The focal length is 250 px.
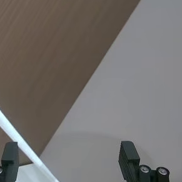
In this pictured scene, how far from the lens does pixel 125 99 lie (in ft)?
2.51

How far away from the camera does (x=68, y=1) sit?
1.630 ft

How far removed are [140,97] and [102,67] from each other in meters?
0.15

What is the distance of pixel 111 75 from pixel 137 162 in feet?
2.05

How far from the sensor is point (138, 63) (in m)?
0.76

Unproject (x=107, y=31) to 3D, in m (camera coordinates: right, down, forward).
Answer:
(0.044, -0.170, 0.722)

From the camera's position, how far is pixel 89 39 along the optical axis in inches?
25.99

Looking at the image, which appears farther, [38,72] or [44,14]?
[38,72]

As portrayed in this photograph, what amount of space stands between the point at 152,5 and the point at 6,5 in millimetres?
510

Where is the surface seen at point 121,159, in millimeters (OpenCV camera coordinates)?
(21, 48, 176)

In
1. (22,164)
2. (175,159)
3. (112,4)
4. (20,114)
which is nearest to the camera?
(20,114)

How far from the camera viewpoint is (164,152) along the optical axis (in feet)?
2.36

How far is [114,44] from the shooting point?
788mm

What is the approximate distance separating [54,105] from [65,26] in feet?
0.84

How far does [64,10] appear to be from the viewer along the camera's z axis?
19.74 inches

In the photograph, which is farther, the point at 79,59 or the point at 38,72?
the point at 79,59

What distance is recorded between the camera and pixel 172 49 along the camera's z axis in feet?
2.40
